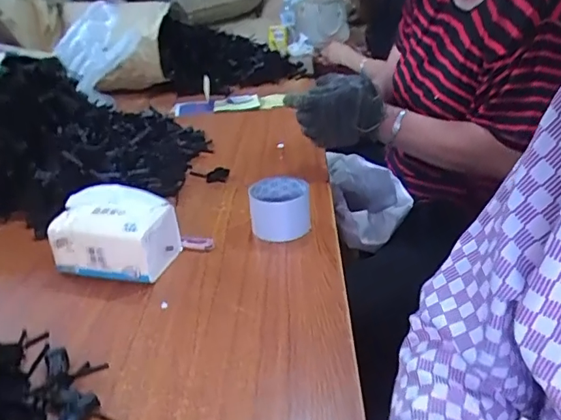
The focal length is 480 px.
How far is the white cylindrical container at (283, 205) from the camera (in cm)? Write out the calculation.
Endpoints: (279, 175), (279, 242)
Actual size ~ 9.6 cm
Size in the image = 242 - 175 = 67 px
Distance = focal length * actual size / size in the image = 480 * 9.6 / 67 = 68.8 cm
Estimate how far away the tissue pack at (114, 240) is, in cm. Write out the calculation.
Endpoints: (47, 233), (180, 234)
Actual size ~ 17.1 cm
Size in the image = sqrt((180 - 47)**2 + (234 - 233)**2) = 133 px
Distance = focal length * actual size / size in the image = 480 * 17.1 / 133 = 61.7 cm
